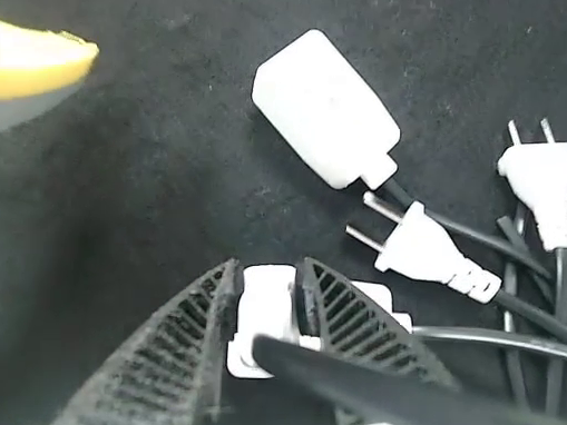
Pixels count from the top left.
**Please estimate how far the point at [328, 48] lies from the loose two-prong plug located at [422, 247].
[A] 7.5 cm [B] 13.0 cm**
A

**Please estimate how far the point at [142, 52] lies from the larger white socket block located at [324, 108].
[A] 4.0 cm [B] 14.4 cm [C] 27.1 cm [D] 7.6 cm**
D

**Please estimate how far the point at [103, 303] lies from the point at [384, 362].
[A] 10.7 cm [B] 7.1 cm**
A

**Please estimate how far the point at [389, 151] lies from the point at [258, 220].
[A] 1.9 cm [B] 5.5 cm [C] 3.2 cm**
B

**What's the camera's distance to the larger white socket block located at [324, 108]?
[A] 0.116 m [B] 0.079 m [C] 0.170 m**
C

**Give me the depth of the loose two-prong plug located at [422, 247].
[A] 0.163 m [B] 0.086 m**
A

